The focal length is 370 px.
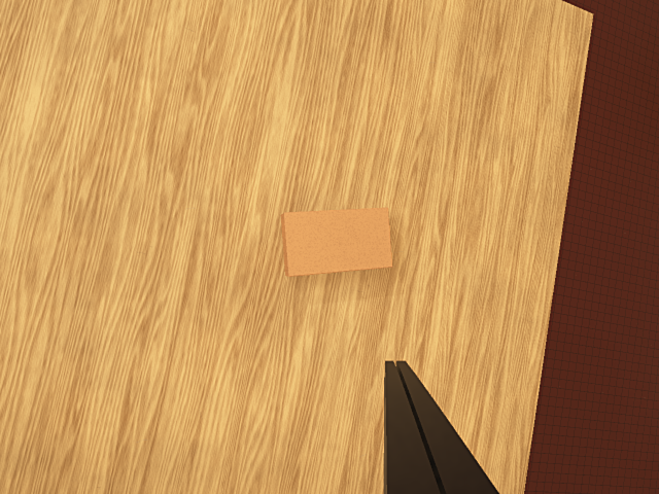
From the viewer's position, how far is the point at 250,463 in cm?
31.4

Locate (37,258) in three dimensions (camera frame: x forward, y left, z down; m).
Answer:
(0.279, 0.220, 0.009)

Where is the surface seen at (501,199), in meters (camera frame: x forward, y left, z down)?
(0.381, -0.177, -0.049)

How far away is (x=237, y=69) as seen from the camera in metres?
0.318

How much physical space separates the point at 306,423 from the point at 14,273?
0.258 metres

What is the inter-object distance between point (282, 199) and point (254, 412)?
0.605 feet

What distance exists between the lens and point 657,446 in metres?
1.521

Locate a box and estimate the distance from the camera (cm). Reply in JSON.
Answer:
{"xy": [336, 241], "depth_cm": 31.2}

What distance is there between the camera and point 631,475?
1485mm

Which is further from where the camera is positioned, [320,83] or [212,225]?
[320,83]

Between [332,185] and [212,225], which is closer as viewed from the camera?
[212,225]

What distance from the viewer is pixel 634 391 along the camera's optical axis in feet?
4.913

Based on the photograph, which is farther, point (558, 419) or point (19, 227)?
point (558, 419)

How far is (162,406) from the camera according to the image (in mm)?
298

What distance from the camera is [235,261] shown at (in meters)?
0.315

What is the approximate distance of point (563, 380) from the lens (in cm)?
141.3

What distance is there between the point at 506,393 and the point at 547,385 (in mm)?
1256

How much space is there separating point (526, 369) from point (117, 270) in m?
0.397
